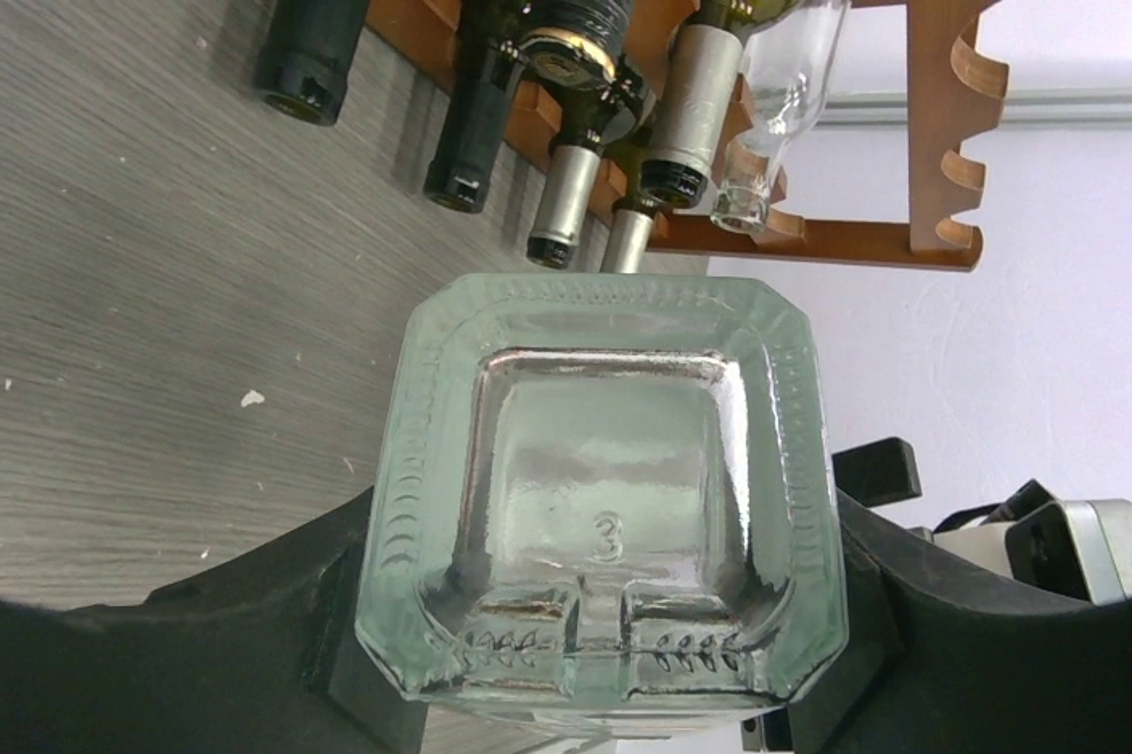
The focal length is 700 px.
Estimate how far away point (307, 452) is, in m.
0.31
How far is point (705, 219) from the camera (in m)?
0.55
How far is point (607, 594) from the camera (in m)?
0.09
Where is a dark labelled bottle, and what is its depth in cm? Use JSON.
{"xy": [489, 65], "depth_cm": 32.5}
